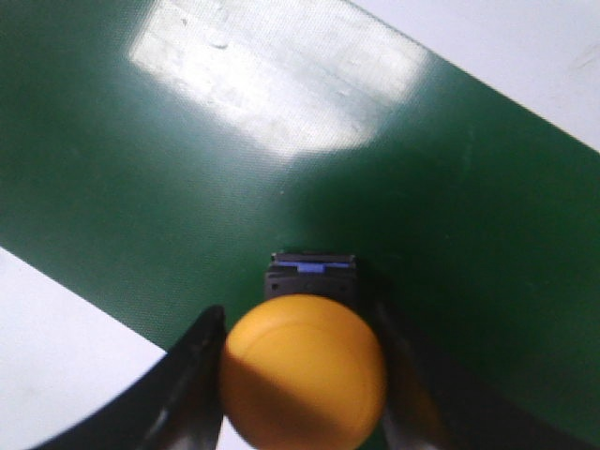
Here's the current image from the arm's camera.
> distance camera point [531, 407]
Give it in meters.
0.17 meters
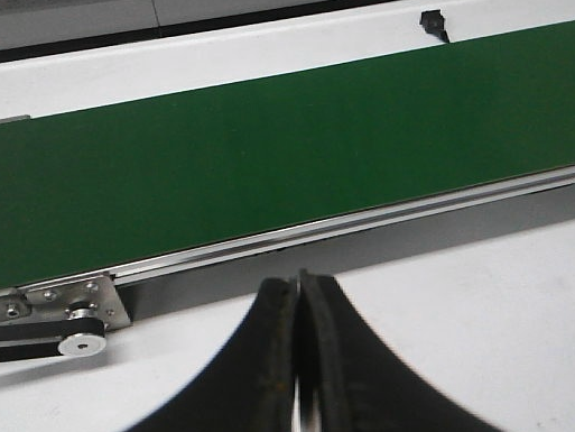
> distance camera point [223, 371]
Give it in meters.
0.08 meters
